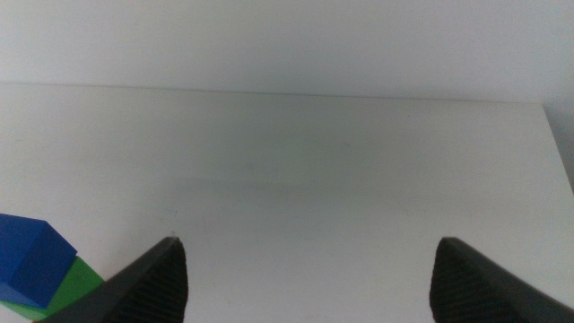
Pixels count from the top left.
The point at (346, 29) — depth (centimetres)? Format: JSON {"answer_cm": 53.2}
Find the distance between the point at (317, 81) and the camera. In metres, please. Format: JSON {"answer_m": 0.607}
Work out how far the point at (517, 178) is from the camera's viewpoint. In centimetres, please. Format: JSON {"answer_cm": 50.1}
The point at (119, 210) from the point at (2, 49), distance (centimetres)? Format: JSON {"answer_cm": 36.3}
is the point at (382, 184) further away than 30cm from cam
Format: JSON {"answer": true}
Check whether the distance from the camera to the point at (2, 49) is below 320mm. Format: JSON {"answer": false}
